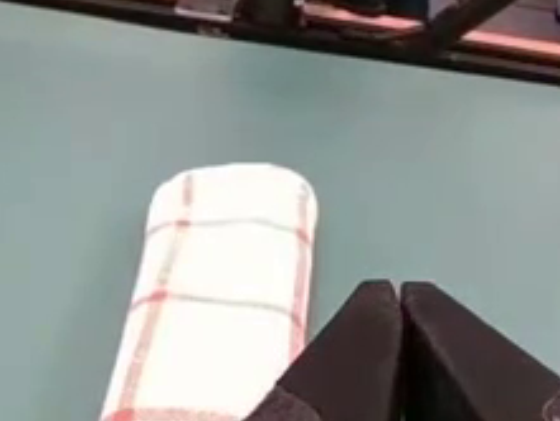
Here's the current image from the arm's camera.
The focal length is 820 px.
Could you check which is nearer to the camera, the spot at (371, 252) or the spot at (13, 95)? the spot at (371, 252)
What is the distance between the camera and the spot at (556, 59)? ~77.5 centimeters
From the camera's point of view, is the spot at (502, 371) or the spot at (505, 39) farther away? the spot at (505, 39)
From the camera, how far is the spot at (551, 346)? ~40.3 centimeters
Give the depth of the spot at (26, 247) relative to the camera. ~41.1 centimeters
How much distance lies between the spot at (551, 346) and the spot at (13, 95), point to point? ~38.3 centimeters
